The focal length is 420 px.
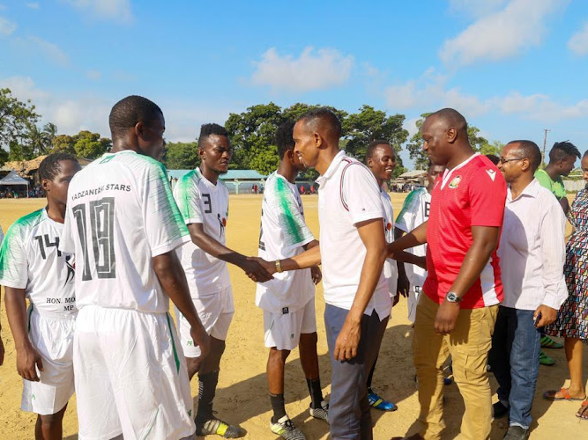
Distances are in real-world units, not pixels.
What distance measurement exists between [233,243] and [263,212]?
30.8 feet

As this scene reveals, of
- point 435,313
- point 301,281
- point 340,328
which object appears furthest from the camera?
point 301,281

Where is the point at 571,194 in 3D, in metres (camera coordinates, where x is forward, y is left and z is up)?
(42.89, -28.61, 2.68)

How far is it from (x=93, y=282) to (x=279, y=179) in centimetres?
188

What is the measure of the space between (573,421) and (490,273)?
1972mm

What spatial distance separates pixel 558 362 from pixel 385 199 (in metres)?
3.07

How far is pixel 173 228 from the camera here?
2.16 meters

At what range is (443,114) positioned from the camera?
295 cm

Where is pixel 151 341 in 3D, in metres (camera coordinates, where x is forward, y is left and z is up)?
(2.18, 0.73, -0.62)

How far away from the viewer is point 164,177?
2182 mm

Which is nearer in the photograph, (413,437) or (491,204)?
(491,204)

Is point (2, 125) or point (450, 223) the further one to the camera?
point (2, 125)

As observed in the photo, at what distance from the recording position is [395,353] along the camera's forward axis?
5312 millimetres

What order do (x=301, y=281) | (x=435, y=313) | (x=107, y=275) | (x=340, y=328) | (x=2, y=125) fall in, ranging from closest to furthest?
(x=107, y=275) < (x=340, y=328) < (x=435, y=313) < (x=301, y=281) < (x=2, y=125)

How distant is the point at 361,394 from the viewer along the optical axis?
2667 millimetres

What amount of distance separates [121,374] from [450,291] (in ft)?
6.52

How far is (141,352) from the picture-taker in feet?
7.03

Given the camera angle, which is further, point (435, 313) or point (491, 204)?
point (435, 313)

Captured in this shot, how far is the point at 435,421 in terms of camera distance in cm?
322

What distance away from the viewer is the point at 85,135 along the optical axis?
6656cm

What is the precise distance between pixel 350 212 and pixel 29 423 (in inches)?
136

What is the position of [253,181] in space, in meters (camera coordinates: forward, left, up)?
(59.07, 5.62, 5.34)

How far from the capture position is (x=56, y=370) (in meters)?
2.75
